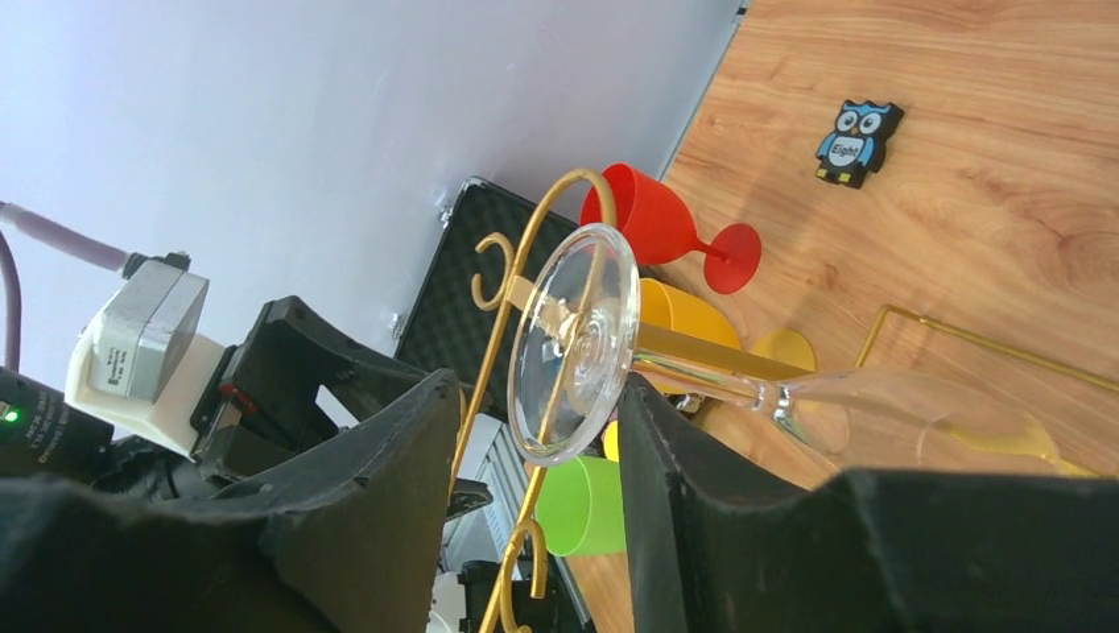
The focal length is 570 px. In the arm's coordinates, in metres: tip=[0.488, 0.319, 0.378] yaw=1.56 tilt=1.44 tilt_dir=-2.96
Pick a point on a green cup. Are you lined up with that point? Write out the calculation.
Green cup: at (593, 511)
Spot straight below the gripper: (580, 392)
Error right in the picture ≈ -0.242 m (as if seen from straight overhead; perspective puts the point's pixel right of the landing spot)
Error up in the picture ≈ 0.009 m (as if seen from straight overhead; perspective puts the point's pixel below the landing spot)
Picture right, in the arm's axes = (cos(yaw), sin(yaw)) = (cos(1.56), sin(1.56)) = (0.011, 1.000)
Picture up, in the arm's axes = (-sin(yaw), cos(yaw)) = (-1.000, 0.011)
Move = error right · picture right + error up · picture up = -0.242 · (0.011, 1.000) + 0.009 · (-1.000, 0.011) = (-0.012, -0.242) m
Target = tip + move = (0.488, 0.319) + (-0.012, -0.242) = (0.476, 0.077) m
Distance to move = √((-0.012)² + (-0.242)²) = 0.242 m
Lined up (within 0.02 m)? 0.242 ≥ 0.02, so no
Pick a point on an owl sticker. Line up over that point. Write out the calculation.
Owl sticker: at (853, 148)
Spot straight below the gripper: (580, 392)
Error right in the picture ≈ -0.039 m (as if seen from straight overhead; perspective puts the point's pixel right of the landing spot)
Error up in the picture ≈ 0.286 m
Picture right, in the arm's axes = (cos(yaw), sin(yaw)) = (cos(1.56), sin(1.56)) = (0.011, 1.000)
Picture up, in the arm's axes = (-sin(yaw), cos(yaw)) = (-1.000, 0.011)
Move = error right · picture right + error up · picture up = -0.039 · (0.011, 1.000) + 0.286 · (-1.000, 0.011) = (-0.286, -0.036) m
Target = tip + move = (0.488, 0.319) + (-0.286, -0.036) = (0.202, 0.283) m
Distance to move = √((-0.286)² + (-0.036)²) = 0.288 m
Lined up already (within 0.02 m)? 0.288 ≥ 0.02, so no
